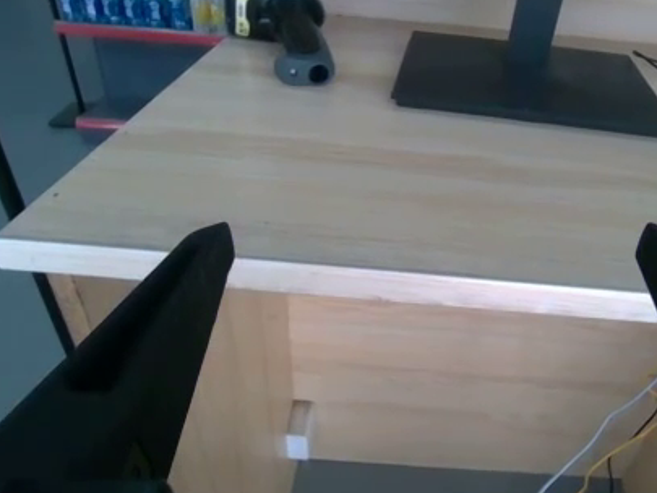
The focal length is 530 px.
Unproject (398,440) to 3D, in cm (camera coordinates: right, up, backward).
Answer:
(14.9, -41.1, -109.6)

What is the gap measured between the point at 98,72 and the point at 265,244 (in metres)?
2.067

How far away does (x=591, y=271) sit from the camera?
0.242 m

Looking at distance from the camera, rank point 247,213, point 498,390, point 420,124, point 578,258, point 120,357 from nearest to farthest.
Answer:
point 120,357, point 578,258, point 247,213, point 420,124, point 498,390

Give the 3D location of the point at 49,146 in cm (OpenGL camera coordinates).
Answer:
(-99.6, 35.8, -206.7)

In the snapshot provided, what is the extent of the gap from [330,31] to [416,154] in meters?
0.290

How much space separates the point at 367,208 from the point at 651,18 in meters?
0.540

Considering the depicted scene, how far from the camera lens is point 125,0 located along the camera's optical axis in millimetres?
1439

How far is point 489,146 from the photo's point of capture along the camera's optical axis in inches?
14.15

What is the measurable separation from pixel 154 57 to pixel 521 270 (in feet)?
5.582

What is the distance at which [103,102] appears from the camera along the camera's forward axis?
188.6cm

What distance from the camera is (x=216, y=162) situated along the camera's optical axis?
327mm

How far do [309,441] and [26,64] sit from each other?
7.216ft

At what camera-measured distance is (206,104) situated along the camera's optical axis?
404 millimetres

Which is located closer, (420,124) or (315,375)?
(420,124)

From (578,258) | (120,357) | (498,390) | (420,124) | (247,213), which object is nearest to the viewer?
(120,357)

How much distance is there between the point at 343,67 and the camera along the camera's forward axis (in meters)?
0.485

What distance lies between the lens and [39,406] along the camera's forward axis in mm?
81

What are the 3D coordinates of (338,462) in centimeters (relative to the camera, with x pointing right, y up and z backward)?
(2.4, -47.3, -114.5)

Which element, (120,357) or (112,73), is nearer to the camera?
(120,357)

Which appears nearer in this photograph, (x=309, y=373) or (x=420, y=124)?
(x=420, y=124)

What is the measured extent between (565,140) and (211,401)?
16.06 inches

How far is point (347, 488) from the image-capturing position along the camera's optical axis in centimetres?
110.7
